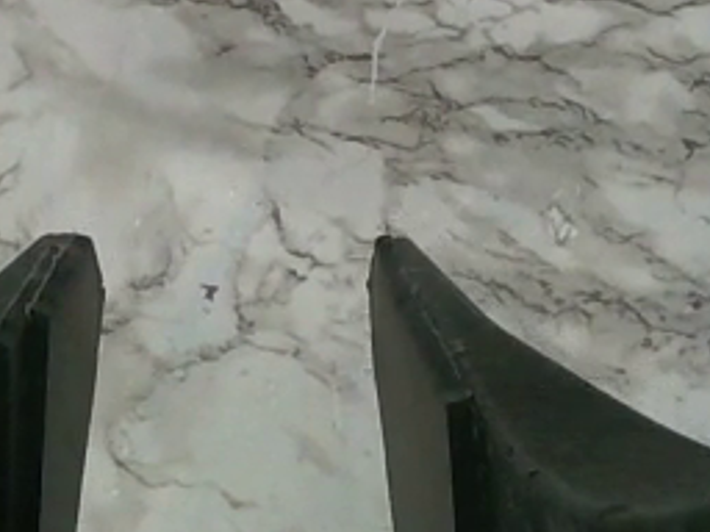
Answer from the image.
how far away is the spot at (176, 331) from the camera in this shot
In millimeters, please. 361 millimetres
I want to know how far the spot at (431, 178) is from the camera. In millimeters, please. 338 millimetres
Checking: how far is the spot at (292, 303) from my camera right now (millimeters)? 348 millimetres
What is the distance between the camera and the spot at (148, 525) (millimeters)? 354 millimetres
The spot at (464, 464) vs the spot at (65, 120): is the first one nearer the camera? yes
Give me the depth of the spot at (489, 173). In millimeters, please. 332 millimetres
